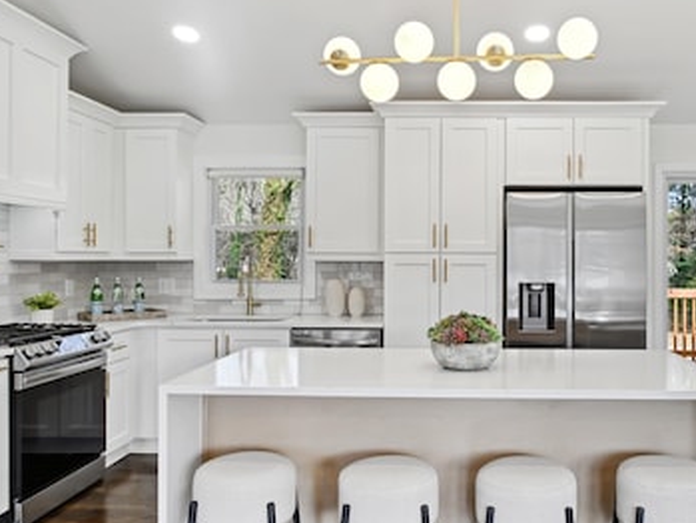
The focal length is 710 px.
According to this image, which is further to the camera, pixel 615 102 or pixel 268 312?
pixel 268 312

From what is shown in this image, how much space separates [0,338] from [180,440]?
5.42ft

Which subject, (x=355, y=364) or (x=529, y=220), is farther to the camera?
(x=529, y=220)

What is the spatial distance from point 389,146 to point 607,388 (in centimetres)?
278

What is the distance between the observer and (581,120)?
14.7 ft

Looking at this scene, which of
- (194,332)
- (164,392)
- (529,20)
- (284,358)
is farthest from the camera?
(194,332)

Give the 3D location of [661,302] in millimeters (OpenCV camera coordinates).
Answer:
(2347, 308, 5046)

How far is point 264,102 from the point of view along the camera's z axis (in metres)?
5.22

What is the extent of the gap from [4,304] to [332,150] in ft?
7.30

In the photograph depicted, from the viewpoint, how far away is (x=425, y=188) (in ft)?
15.3

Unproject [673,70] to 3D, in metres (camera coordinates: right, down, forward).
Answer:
(2.10, -1.24, 4.33)

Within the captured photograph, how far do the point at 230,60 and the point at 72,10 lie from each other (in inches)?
36.1

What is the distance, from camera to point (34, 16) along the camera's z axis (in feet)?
14.2

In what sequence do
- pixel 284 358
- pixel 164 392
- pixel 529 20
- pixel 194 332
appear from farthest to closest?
pixel 194 332, pixel 529 20, pixel 284 358, pixel 164 392

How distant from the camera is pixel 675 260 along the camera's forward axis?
5065 mm

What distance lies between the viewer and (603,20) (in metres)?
3.96

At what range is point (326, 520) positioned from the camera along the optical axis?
280cm

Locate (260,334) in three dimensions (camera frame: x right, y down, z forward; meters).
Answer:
(-0.56, 0.48, 4.80)

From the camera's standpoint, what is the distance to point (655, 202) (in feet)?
16.4

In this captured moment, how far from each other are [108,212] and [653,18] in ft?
12.3

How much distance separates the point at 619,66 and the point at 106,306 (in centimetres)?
401

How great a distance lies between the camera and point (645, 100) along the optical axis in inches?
181

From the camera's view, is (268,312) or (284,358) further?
(268,312)
